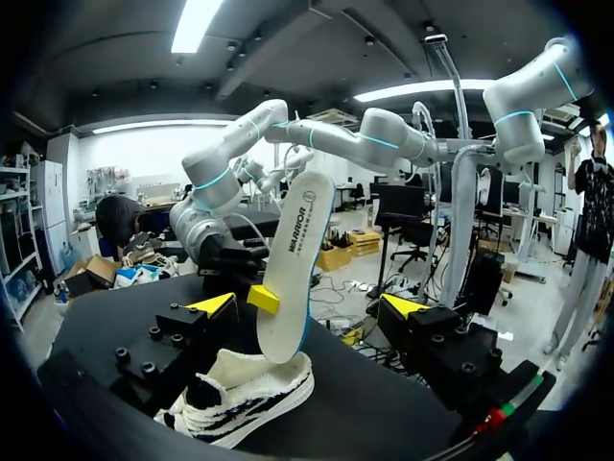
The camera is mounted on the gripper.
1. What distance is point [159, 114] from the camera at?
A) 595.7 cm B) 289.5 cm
B
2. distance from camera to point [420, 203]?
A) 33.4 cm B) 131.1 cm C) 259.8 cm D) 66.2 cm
B
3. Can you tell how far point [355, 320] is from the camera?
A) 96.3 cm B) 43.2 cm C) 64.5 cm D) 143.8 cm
D
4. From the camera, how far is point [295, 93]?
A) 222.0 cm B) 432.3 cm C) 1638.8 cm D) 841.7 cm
B
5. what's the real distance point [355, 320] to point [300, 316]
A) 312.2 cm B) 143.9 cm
B
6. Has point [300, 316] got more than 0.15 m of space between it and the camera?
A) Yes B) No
A
